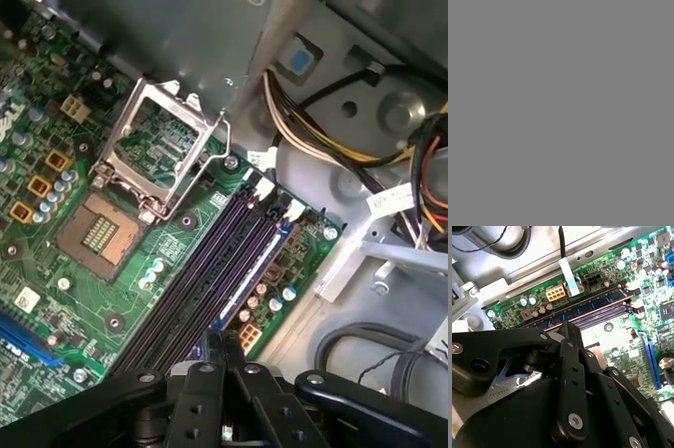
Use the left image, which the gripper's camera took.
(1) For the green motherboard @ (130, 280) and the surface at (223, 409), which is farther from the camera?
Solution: the green motherboard @ (130, 280)
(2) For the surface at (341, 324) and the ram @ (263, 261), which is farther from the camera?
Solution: the surface at (341, 324)
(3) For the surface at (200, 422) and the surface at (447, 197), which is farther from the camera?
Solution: the surface at (447, 197)
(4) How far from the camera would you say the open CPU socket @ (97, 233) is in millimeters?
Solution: ~213 mm
